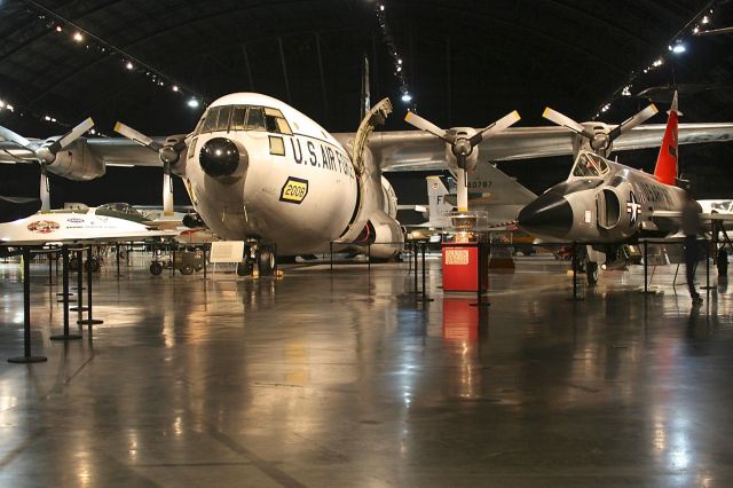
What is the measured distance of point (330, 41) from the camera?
50281mm

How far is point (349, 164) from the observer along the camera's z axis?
20328mm

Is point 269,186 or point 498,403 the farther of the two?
point 269,186

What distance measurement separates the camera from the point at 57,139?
22.7 m

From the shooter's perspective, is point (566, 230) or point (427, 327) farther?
point (566, 230)

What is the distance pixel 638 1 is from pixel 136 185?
117 feet

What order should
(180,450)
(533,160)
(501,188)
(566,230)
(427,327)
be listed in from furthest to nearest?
(533,160), (501,188), (566,230), (427,327), (180,450)

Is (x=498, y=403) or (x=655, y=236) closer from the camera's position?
(x=498, y=403)

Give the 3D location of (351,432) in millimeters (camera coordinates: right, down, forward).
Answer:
(-89, 1090, 4301)

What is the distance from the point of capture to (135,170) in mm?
54125

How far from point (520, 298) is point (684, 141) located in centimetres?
1624

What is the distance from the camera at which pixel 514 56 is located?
4875 centimetres

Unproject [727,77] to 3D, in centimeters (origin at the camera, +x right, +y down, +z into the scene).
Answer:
(1712, -789, 3522)

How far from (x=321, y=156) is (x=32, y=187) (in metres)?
38.1

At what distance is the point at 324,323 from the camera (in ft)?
31.3

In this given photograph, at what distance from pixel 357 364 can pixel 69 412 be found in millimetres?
2527

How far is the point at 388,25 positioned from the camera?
148 feet

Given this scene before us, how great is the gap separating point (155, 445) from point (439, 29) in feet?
147

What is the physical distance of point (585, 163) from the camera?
16484 millimetres

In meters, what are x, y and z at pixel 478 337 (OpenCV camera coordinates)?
(1.23, 1.03, 8.22)

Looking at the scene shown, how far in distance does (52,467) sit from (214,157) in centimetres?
1123

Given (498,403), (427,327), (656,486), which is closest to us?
(656,486)

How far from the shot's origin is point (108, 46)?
120 feet
